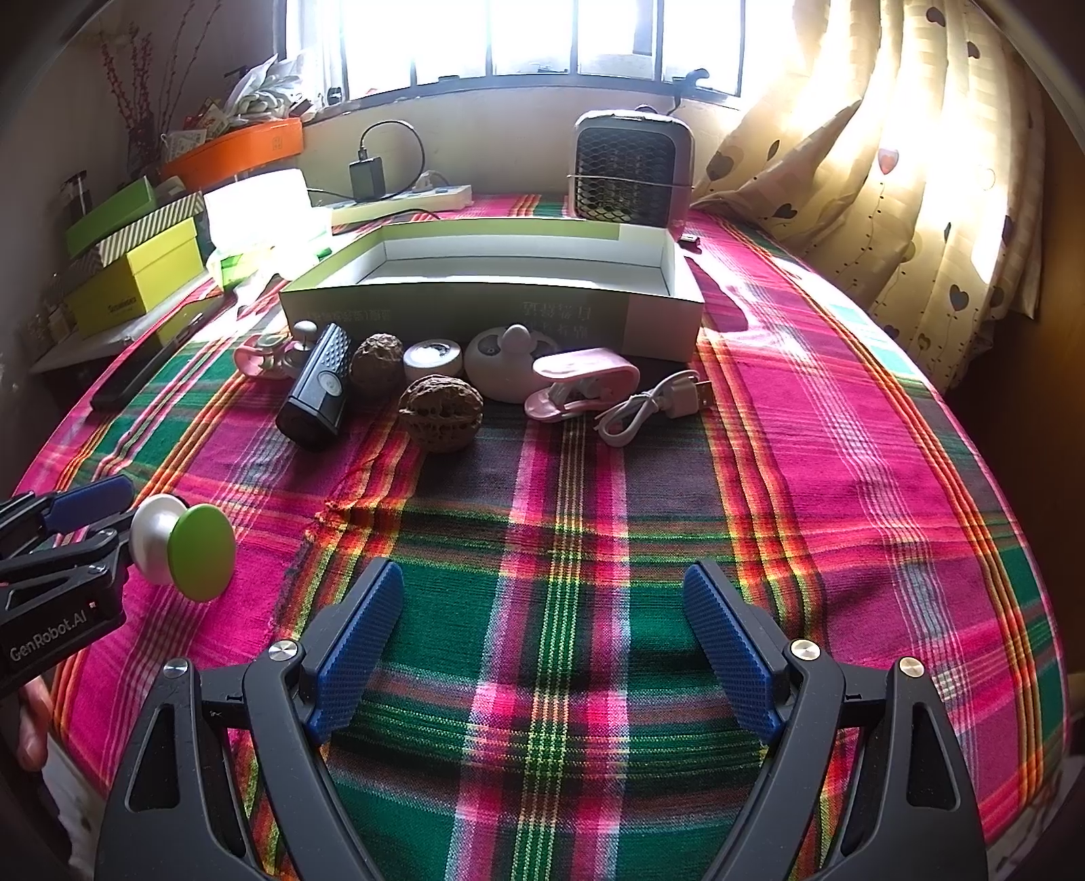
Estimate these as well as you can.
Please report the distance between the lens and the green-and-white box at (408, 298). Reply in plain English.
That's 7.9in.
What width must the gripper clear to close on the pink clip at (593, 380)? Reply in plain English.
About 1.0in.
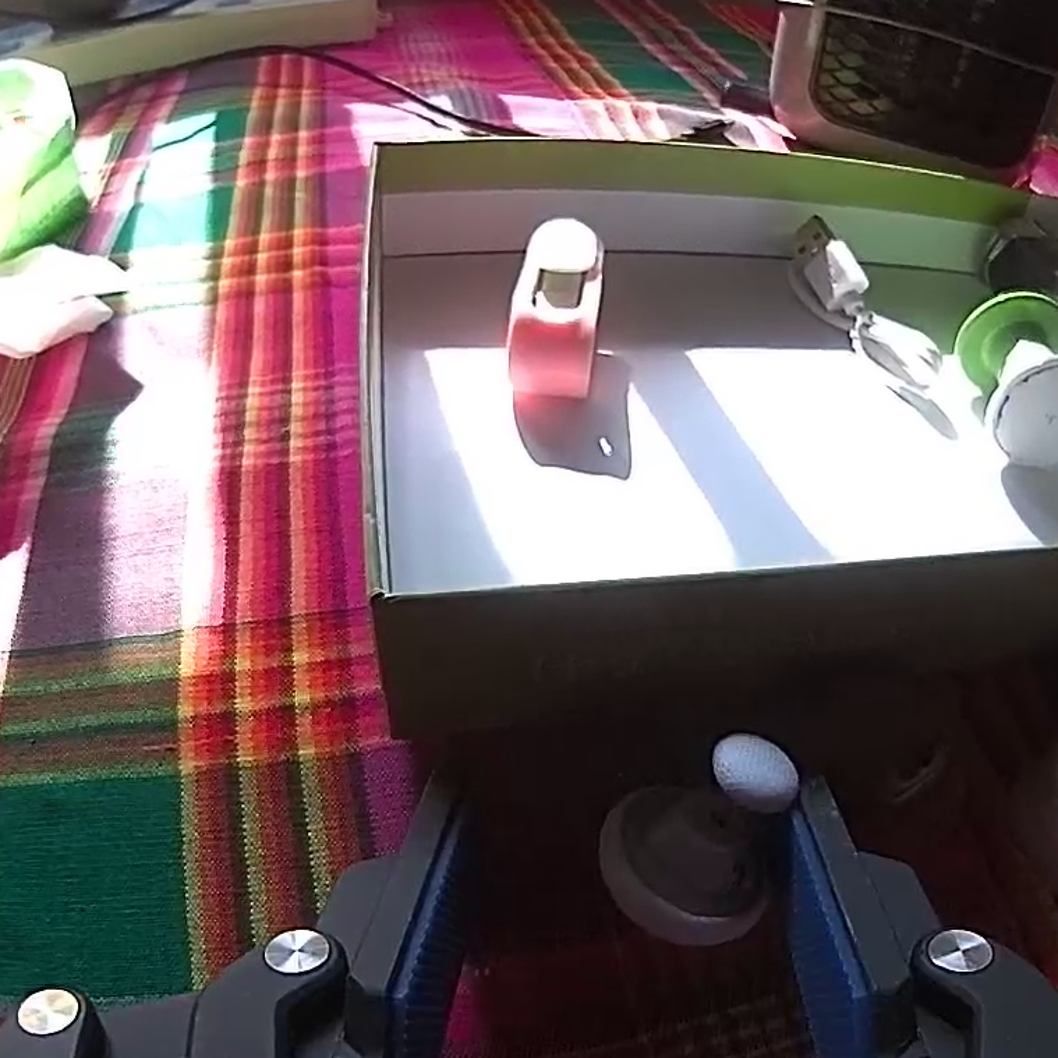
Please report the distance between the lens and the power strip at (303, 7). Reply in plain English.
That's 12.8in.
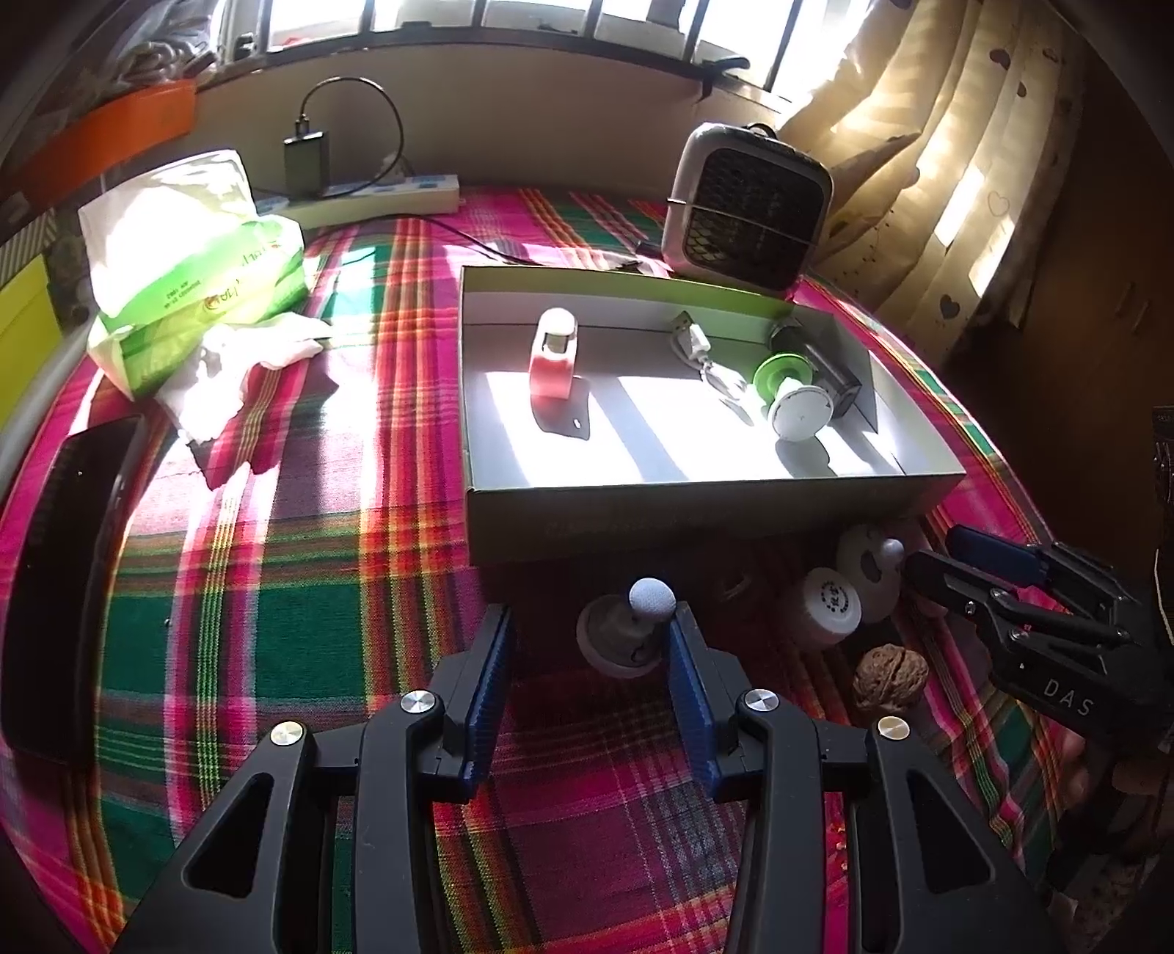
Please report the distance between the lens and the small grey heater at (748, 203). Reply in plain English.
That's 10.3in.
